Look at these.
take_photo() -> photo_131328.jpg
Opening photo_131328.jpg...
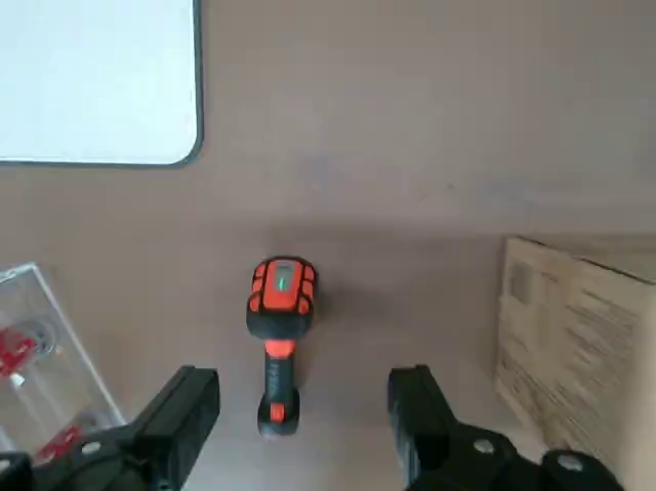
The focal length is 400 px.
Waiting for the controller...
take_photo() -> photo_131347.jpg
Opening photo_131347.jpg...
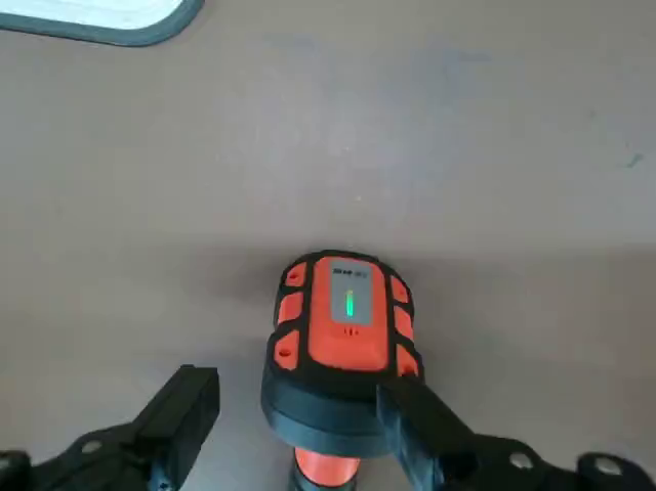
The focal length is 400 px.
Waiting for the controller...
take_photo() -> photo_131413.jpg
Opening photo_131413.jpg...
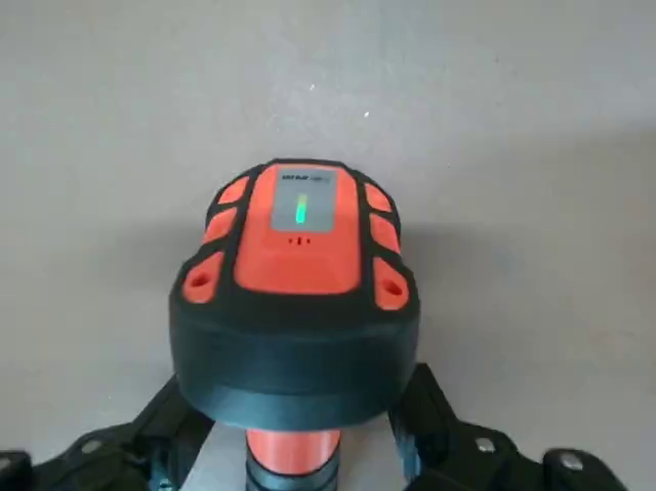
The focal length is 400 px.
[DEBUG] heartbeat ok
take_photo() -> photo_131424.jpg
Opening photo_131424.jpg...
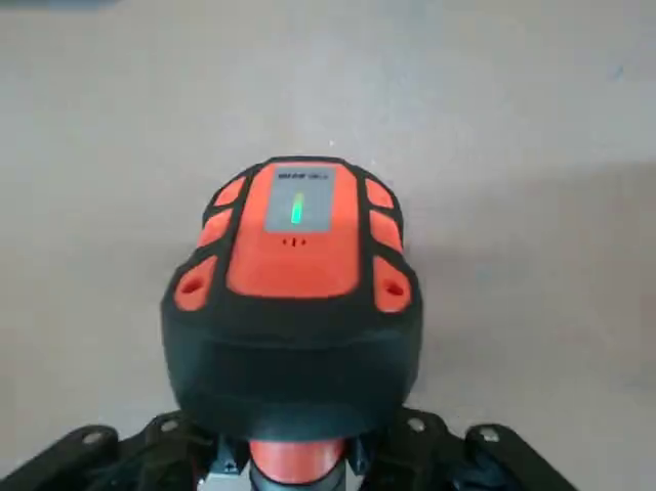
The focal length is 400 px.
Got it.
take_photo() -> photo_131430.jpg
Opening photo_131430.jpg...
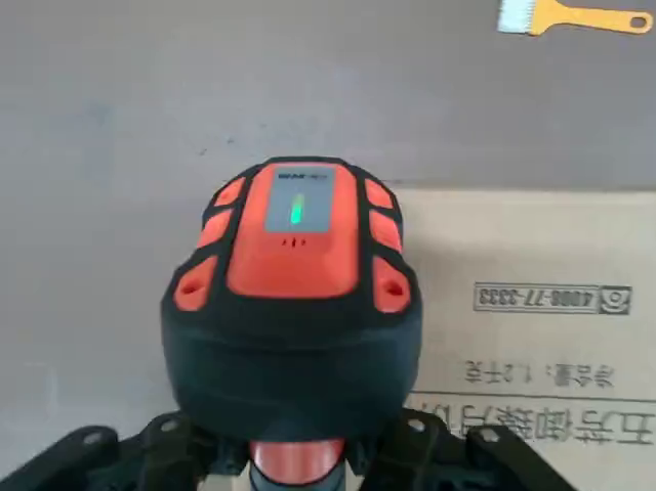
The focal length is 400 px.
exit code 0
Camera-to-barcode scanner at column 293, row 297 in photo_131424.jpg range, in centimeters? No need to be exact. 8 centimetres
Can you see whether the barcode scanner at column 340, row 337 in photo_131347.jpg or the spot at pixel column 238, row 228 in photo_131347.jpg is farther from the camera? the spot at pixel column 238, row 228 in photo_131347.jpg
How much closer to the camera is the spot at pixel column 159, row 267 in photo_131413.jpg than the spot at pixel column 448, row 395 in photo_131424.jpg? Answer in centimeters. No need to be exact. 6 centimetres
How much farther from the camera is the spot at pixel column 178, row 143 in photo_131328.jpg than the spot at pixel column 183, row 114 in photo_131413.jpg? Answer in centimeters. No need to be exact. 28 centimetres
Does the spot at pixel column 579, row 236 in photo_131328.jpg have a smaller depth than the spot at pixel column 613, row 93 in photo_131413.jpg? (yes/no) no
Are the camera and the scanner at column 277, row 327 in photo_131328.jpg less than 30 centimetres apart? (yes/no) no
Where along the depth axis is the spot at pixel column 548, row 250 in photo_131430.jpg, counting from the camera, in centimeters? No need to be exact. 19 centimetres
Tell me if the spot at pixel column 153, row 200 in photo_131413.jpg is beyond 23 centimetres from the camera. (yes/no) no
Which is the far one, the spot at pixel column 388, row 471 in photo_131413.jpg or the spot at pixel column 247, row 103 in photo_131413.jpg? the spot at pixel column 388, row 471 in photo_131413.jpg
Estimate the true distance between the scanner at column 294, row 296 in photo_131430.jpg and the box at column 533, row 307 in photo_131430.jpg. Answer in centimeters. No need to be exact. 16 centimetres
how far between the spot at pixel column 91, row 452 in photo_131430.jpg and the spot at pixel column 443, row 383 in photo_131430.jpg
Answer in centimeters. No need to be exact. 16 centimetres
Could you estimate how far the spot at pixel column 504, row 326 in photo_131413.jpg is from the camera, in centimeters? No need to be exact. 19 centimetres
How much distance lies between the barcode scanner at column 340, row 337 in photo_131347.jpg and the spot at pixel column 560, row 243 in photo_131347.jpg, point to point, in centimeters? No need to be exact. 16 centimetres
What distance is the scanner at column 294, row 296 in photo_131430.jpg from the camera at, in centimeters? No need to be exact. 8 centimetres
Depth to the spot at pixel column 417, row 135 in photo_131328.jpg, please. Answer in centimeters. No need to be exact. 45 centimetres
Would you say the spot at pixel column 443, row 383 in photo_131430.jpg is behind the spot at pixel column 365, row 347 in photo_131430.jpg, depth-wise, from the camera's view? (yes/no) yes
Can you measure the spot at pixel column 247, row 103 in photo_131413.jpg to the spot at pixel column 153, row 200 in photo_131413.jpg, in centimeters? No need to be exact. 6 centimetres
